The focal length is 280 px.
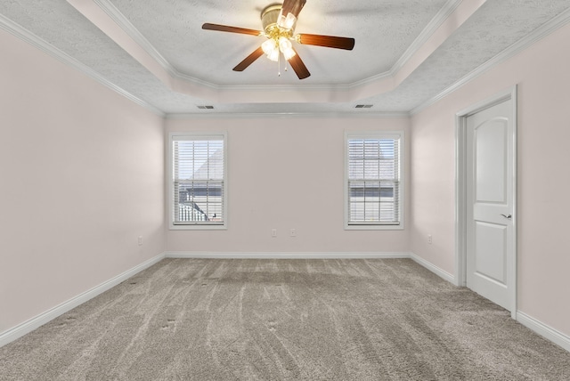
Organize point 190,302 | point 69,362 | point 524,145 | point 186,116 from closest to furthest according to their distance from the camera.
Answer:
point 69,362
point 524,145
point 190,302
point 186,116

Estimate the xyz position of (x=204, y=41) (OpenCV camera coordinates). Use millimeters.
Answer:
(-856, -1584, 2930)

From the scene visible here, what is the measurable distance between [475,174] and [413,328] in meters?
2.00

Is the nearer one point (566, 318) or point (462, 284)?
point (566, 318)

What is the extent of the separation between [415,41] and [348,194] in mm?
2554

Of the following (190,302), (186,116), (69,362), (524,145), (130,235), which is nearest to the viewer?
(69,362)

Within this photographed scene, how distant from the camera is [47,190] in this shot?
8.27 feet

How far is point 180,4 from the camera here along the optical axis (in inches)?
92.0

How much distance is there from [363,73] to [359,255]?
292 cm

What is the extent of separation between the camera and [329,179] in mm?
4801

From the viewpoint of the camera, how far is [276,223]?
4.82 meters

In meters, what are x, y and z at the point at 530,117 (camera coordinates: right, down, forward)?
(2.13, -0.64, 2.39)

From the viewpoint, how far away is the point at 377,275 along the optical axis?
12.6 feet

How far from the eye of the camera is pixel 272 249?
15.8 feet

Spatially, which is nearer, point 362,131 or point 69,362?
point 69,362

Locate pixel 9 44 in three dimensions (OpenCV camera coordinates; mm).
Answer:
(-2195, -1167, 2197)

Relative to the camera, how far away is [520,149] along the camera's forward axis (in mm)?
2500

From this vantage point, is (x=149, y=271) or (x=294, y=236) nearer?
(x=149, y=271)

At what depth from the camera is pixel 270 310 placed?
8.92 feet

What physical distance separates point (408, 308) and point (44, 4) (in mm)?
3977

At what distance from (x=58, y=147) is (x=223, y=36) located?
1940 millimetres

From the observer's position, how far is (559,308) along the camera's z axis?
212 centimetres

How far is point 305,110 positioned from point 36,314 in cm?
411
